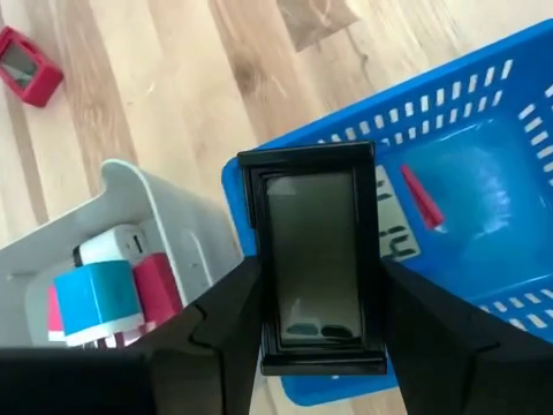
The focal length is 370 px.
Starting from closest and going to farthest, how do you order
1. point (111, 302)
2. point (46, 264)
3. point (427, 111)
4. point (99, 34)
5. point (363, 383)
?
point (363, 383)
point (427, 111)
point (111, 302)
point (46, 264)
point (99, 34)

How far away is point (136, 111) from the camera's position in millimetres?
272

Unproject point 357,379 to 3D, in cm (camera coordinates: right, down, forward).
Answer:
(3.4, 7.1, 15.2)

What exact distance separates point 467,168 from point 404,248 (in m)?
0.058

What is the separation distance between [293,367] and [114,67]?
0.268 m

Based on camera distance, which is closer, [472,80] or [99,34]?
[472,80]

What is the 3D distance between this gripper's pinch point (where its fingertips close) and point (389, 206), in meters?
0.083

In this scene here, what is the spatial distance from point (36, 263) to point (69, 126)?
0.107 m

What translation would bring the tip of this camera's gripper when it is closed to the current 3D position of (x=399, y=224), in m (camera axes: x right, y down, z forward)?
(0.045, -0.011, 0.067)

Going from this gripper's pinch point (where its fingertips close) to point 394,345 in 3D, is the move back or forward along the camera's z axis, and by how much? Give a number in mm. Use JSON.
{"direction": "back", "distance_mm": 20}

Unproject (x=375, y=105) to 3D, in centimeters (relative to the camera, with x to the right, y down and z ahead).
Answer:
(4.2, -4.3, 15.6)

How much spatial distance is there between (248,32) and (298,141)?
120mm

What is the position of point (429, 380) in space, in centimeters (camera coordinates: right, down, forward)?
(3.0, 3.4, 7.2)

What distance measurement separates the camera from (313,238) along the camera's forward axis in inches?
3.84

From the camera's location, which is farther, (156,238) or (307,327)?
(156,238)

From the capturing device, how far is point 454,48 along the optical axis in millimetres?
202

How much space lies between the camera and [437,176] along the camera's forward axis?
0.196 m

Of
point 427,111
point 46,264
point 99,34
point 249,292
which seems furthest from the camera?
point 99,34

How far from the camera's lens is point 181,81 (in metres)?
0.261

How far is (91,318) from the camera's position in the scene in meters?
0.189

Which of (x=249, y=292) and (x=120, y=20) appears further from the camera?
(x=120, y=20)

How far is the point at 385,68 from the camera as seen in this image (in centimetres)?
21.4

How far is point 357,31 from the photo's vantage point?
0.727 feet

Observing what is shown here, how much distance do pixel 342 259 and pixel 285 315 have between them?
22mm

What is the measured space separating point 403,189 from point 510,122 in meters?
0.066

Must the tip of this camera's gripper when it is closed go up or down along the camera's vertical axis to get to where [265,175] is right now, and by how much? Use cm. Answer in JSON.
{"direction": "up", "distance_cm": 2.8}

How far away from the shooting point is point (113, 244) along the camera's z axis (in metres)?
0.226
